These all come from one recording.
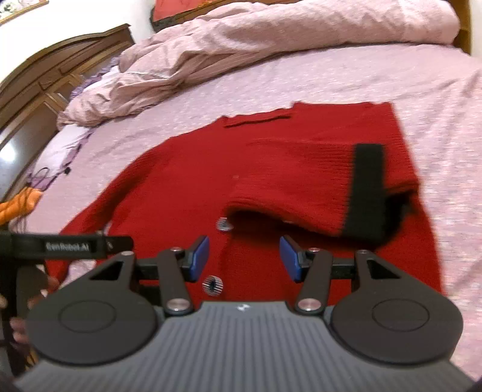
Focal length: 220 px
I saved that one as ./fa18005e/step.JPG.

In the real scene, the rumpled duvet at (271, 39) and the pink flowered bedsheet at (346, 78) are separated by 290 mm, point to point.
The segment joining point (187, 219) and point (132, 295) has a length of 225 mm.
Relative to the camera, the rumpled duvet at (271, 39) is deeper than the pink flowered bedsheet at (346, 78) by 152 mm.
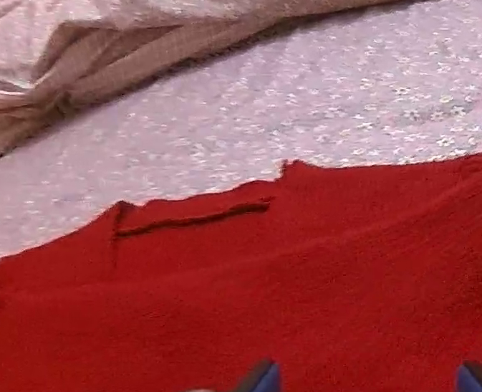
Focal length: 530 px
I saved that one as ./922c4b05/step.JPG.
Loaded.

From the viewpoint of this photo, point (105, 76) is 680 mm away.
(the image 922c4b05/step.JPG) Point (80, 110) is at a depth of 716 mm.
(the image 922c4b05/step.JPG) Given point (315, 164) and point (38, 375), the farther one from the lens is point (315, 164).
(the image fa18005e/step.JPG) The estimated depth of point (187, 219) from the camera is 278 mm.
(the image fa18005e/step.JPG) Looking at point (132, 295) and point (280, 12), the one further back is point (280, 12).
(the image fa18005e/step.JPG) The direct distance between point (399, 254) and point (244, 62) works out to 657 mm.
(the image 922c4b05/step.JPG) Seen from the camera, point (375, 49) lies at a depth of 514 mm.
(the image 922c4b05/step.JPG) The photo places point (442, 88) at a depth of 404 mm.
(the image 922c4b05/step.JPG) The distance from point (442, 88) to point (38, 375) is 357 mm.
